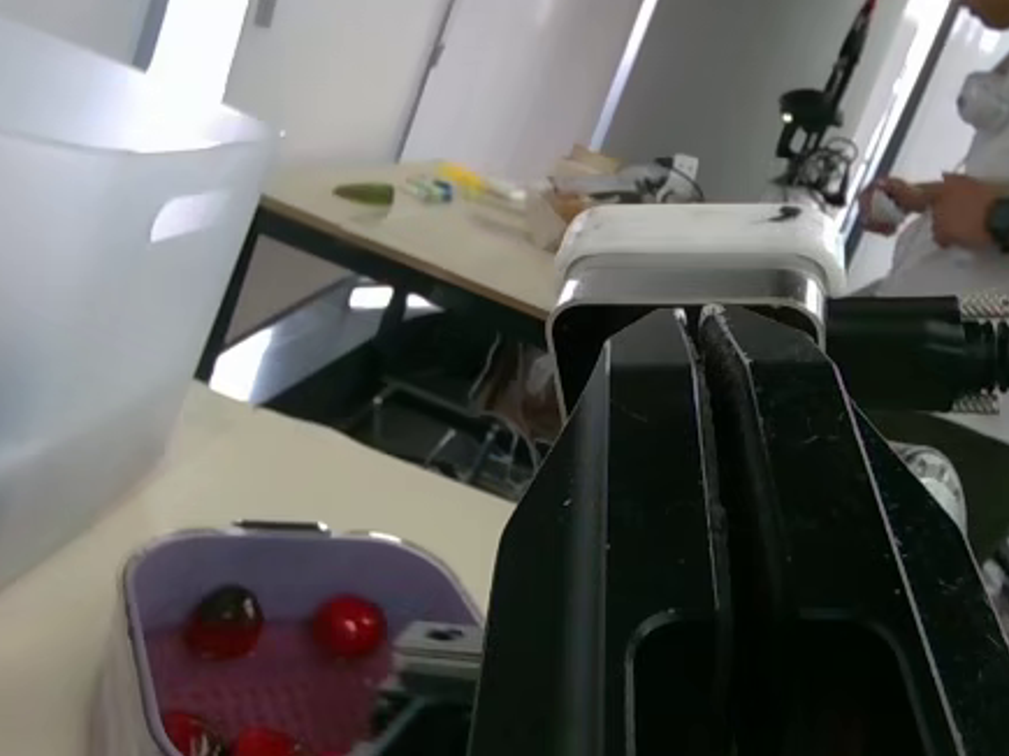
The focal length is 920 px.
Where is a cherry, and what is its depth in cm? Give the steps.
Pixel: (226, 627)
Opposite edges: (196, 609), (257, 639)
Apparent size = √((257 − 196)² + (639 − 609)²) = 68 px
Actual size ≈ 2.8 cm
Depth = focal length × actual size ÷ apparent size = 920 × 2.8 ÷ 68 = 37.9 cm
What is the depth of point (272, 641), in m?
0.409
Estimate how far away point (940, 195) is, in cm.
100.5
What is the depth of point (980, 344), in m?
0.132
